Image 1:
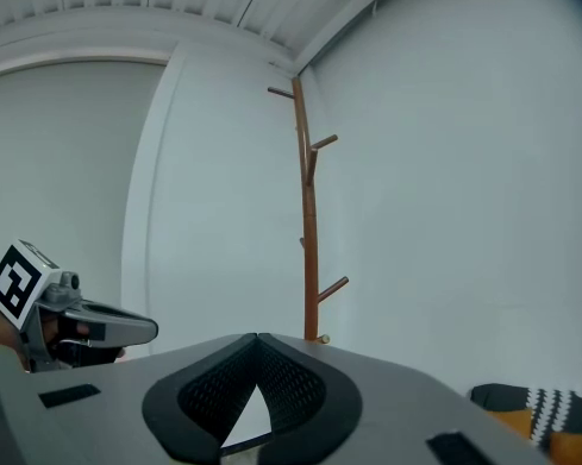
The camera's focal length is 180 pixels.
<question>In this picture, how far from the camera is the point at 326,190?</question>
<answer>~99.9 cm</answer>
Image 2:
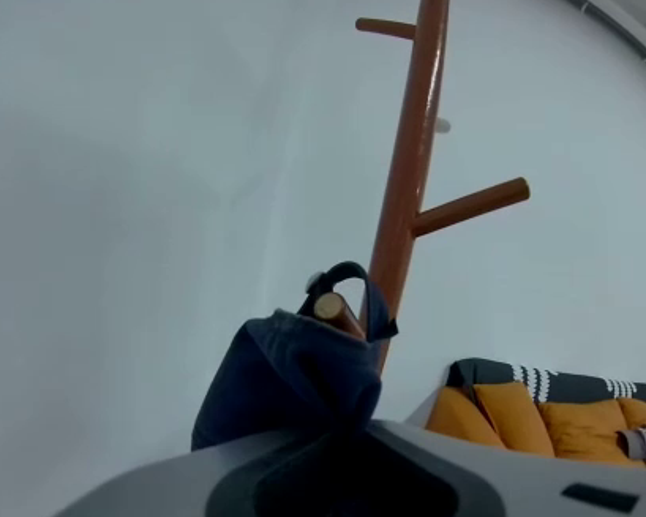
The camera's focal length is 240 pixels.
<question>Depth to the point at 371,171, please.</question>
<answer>~69.8 cm</answer>
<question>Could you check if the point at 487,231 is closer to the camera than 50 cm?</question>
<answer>no</answer>
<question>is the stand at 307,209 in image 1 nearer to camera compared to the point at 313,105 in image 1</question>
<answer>yes</answer>
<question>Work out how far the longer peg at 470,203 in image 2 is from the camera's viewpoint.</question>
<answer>~15.2 cm</answer>
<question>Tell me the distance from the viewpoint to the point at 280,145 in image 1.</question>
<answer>~98.7 cm</answer>
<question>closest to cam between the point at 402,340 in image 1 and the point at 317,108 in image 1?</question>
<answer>the point at 402,340 in image 1</answer>
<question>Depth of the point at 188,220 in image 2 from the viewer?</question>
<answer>~53.7 cm</answer>
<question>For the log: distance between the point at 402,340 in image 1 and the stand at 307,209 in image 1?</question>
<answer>~70.1 cm</answer>
